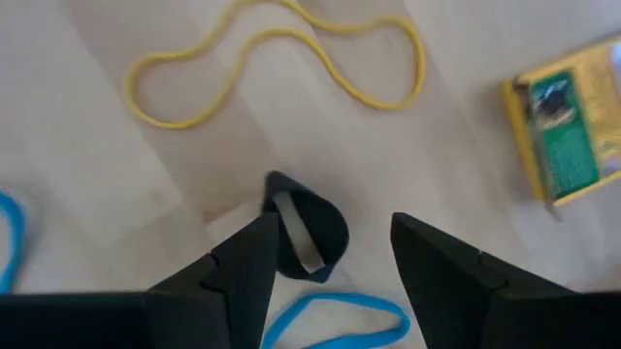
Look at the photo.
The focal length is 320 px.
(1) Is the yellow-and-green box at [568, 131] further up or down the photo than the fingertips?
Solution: The yellow-and-green box at [568, 131] is further up in the photo.
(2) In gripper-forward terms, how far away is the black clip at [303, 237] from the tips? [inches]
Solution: 1.5 inches along the approach axis.
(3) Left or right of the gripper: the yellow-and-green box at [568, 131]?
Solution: Easy: right.
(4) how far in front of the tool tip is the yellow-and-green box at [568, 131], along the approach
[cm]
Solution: I'd say 6.2 centimetres.
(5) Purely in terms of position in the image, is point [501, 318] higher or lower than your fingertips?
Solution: Point [501, 318] is lower in the image.
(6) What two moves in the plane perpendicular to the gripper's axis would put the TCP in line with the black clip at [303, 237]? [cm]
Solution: Shift 1.4 centimetres left and 2.9 centimetres down.
